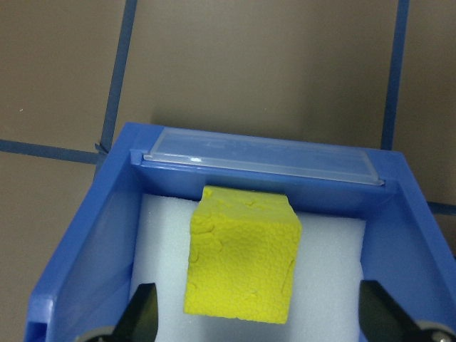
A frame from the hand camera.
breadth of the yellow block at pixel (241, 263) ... 5.7 cm
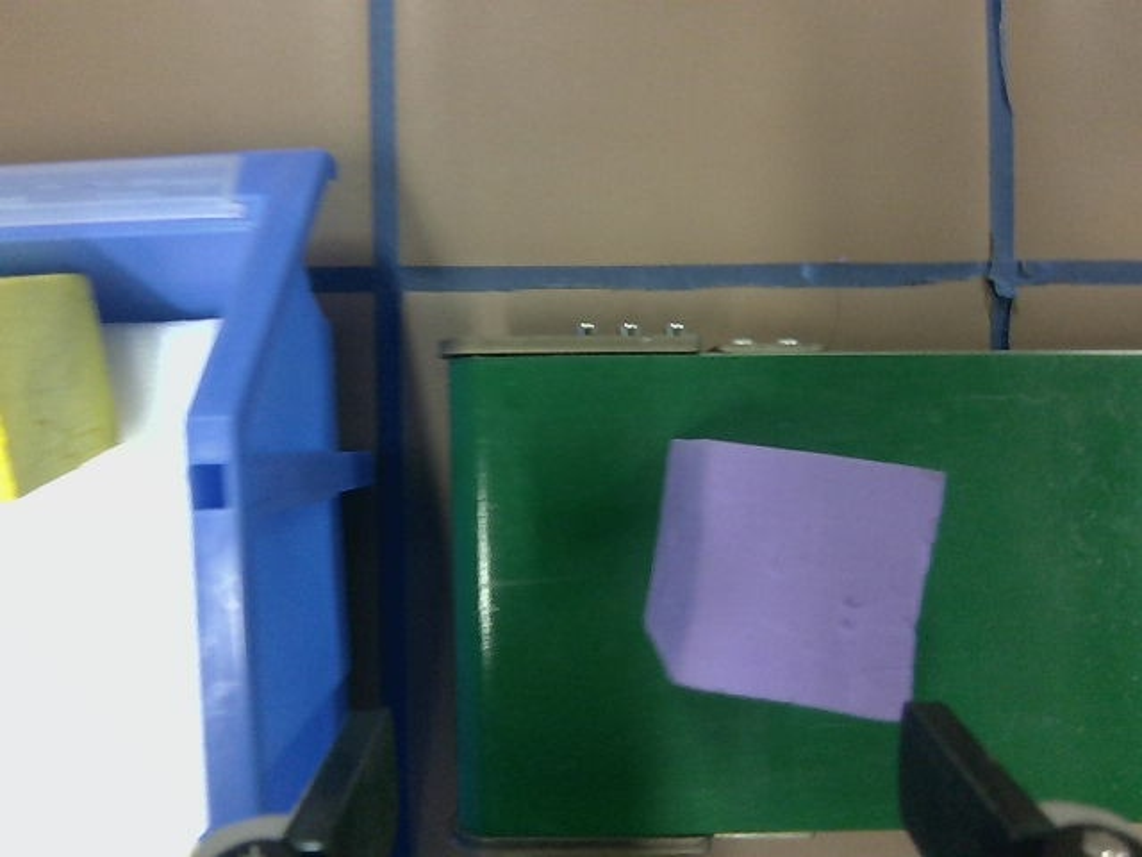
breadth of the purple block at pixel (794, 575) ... 8.2 cm
